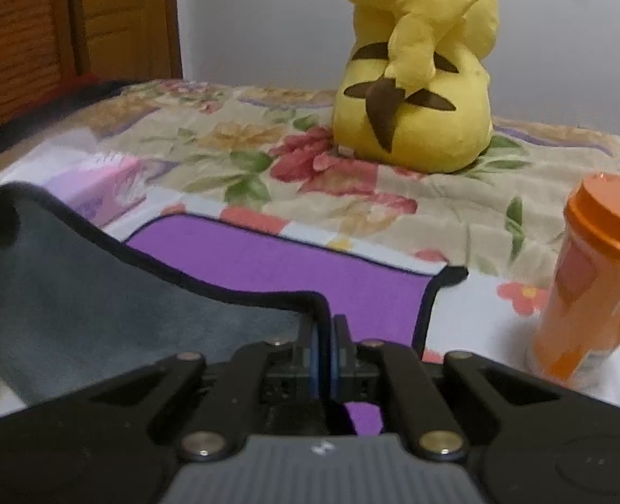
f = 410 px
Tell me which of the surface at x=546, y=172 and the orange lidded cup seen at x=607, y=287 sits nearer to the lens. Looks like the orange lidded cup seen at x=607, y=287.
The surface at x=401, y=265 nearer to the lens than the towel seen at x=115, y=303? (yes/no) No.
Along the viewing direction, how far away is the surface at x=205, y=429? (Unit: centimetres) 6.1 cm or so.
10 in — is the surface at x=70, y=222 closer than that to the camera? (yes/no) Yes.
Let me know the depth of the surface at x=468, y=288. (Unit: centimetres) Its depth is about 32.1 cm.
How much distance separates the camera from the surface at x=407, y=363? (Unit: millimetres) I'd estimate 88 mm.
